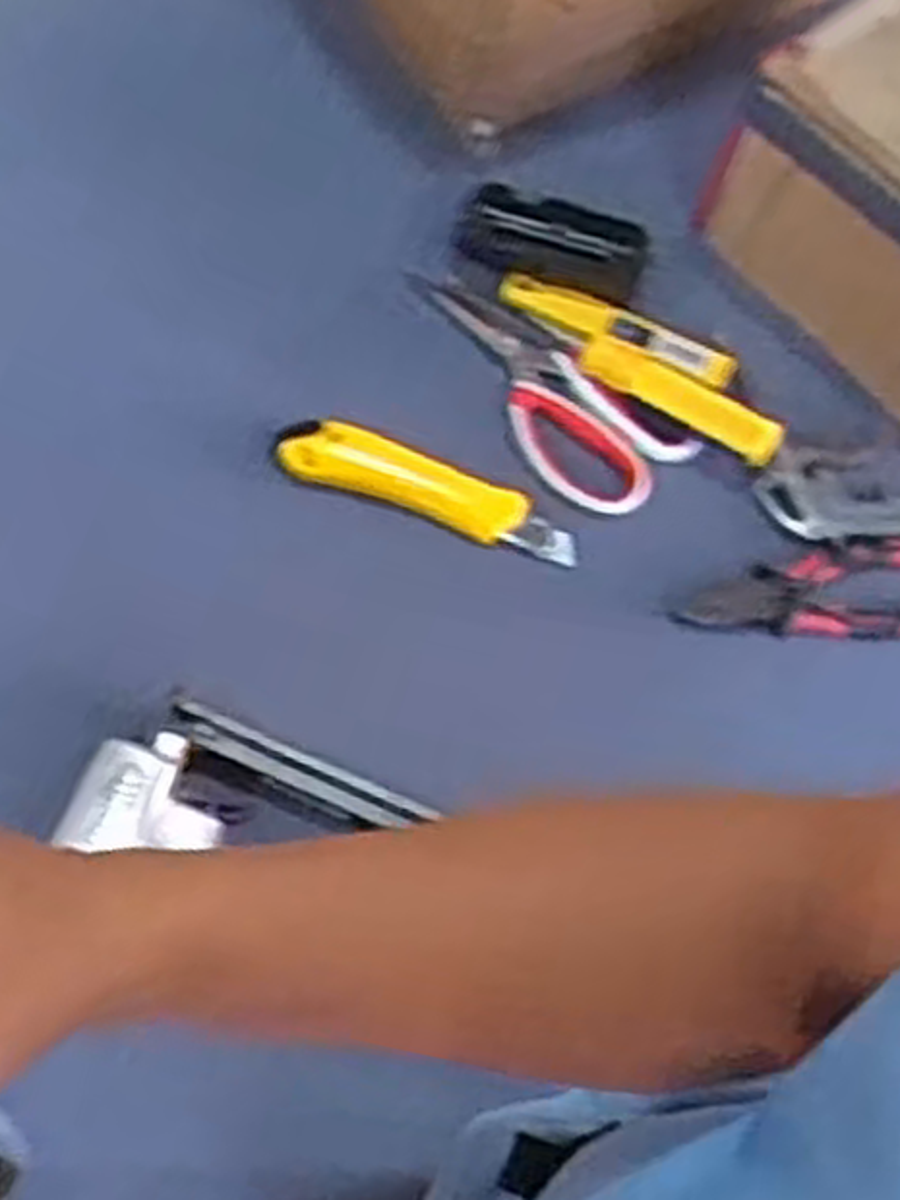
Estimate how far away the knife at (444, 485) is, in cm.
80.6
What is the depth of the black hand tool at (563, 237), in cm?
85.9
